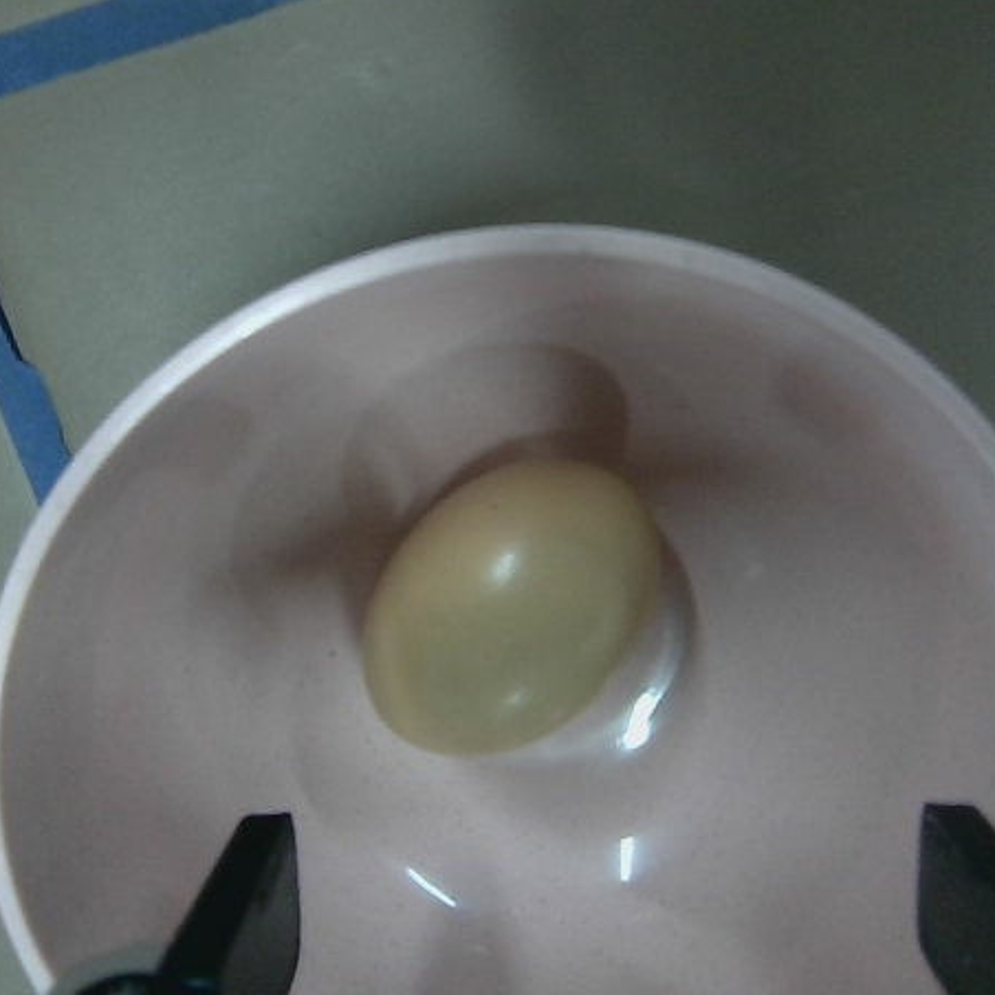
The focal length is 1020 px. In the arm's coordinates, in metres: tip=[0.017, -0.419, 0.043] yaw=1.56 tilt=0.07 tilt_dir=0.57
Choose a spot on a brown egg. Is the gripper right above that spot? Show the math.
Brown egg: pixel (511, 606)
Going straight down, the gripper lands at: (577, 728)
Gap right in the image ~ -0.013 m
Gap up in the image ~ 0.035 m
Image right, in the arm's axes = (cos(yaw), sin(yaw)) = (cos(1.56), sin(1.56)) = (0.011, 1.000)
Image up, in the arm's axes = (-sin(yaw), cos(yaw)) = (-1.000, 0.011)
Move = gap right * image right + gap up * image up = -0.013 * (0.011, 1.000) + 0.035 * (-1.000, 0.011) = (-0.035, -0.013) m
New position = tip + move = (0.017, -0.419) + (-0.035, -0.013) = (-0.018, -0.432) m
Distance to move = sqrt((-0.035)**2 + (-0.013)**2) = 0.037 m
Lined up (within 0.02 m)? 0.037 >= 0.02, so no
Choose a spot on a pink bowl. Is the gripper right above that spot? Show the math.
Pink bowl: pixel (139, 514)
Going straight down, the gripper lands at: (577, 728)
Gap right in the image ~ -0.066 m
Gap up in the image ~ 0.054 m
Image right, in the arm's axes = (cos(yaw), sin(yaw)) = (cos(1.56), sin(1.56)) = (0.011, 1.000)
Image up, in the arm's axes = (-sin(yaw), cos(yaw)) = (-1.000, 0.011)
Move = gap right * image right + gap up * image up = -0.066 * (0.011, 1.000) + 0.054 * (-1.000, 0.011) = (-0.055, -0.065) m
New position = tip + move = (0.017, -0.419) + (-0.055, -0.065) = (-0.038, -0.484) m
Distance to move = sqrt((-0.055)**2 + (-0.065)**2) = 0.085 m
Lined up (within 0.02 m)? 0.085 >= 0.02, so no
